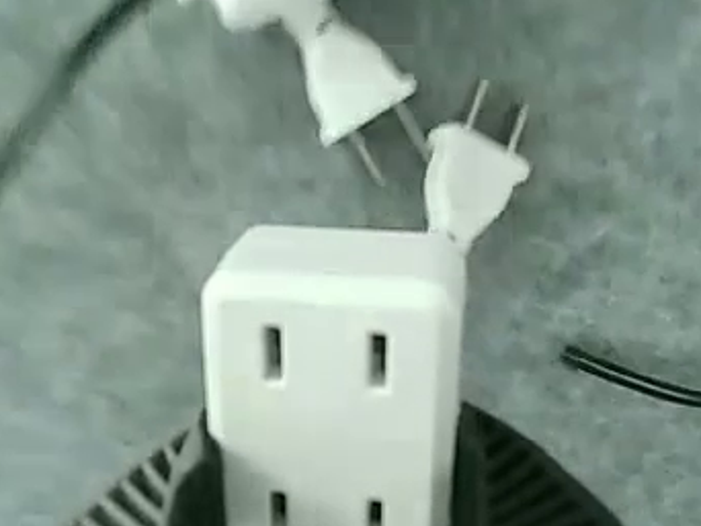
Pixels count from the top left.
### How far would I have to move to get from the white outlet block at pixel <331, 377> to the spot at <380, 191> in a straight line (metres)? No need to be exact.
0.12

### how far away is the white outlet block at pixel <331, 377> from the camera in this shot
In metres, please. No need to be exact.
0.11

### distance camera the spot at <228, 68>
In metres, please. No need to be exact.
0.22

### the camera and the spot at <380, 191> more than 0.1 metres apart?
yes

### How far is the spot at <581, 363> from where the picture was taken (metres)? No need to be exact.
0.23

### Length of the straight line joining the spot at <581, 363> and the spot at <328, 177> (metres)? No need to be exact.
0.08

